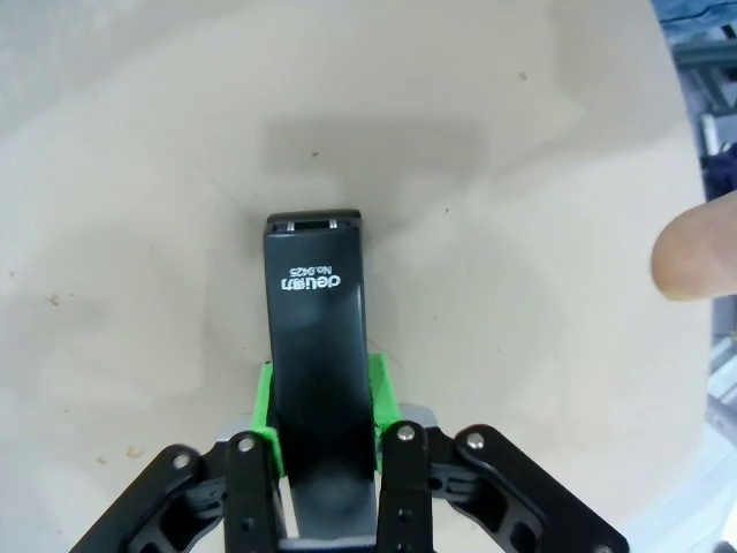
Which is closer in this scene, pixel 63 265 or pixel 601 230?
pixel 63 265

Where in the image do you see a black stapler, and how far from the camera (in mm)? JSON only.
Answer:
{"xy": [317, 311], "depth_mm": 114}

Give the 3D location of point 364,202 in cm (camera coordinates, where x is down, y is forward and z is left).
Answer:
(-2.9, 14.7, 0.2)

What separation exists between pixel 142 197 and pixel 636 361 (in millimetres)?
240

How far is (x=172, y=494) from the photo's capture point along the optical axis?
8.4cm

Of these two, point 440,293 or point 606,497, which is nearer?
point 440,293

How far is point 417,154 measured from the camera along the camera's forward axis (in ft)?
0.474

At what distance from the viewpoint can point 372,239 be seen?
151 millimetres

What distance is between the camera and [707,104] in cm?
100.8

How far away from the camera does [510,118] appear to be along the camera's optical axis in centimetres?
14.5

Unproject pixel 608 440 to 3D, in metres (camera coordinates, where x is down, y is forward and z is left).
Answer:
(0.088, 0.200, -0.136)

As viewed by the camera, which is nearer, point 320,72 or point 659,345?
point 320,72

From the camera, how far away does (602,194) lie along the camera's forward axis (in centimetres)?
15.8

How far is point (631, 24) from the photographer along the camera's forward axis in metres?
0.138

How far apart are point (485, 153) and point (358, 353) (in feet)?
0.288

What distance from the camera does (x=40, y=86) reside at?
0.375ft

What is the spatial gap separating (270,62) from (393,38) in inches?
1.74

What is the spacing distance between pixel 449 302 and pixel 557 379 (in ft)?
0.234
